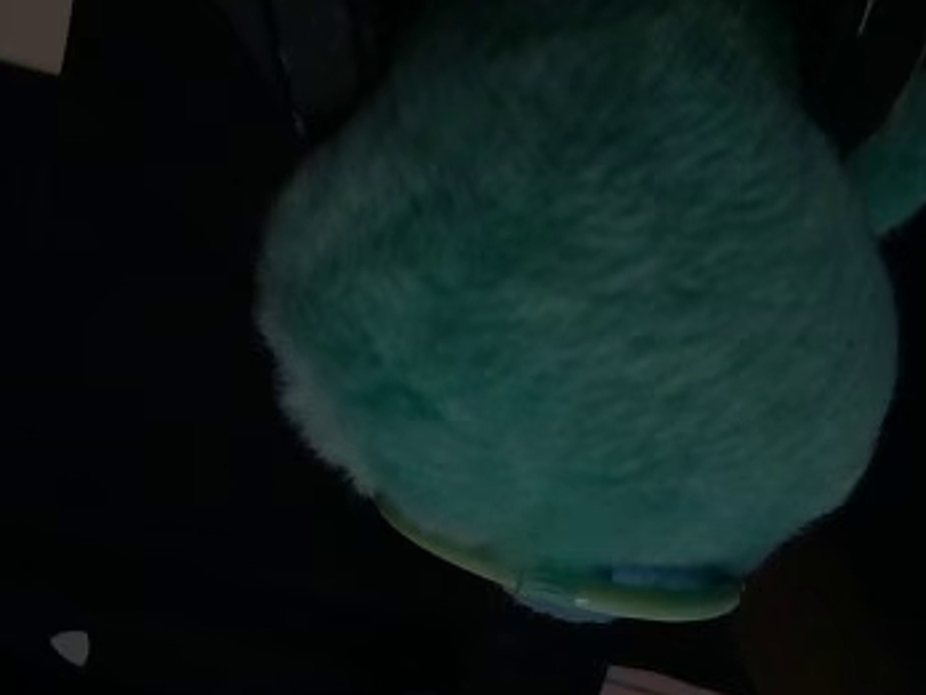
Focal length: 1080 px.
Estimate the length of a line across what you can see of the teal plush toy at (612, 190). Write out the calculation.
Real size ≈ 4.8 cm
Endpoints: (354, 119), (885, 265)
Apparent size = √((885 − 354)² + (265 − 119)²) = 551 px
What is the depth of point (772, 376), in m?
0.08
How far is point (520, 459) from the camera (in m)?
0.08
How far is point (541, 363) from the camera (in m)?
0.08
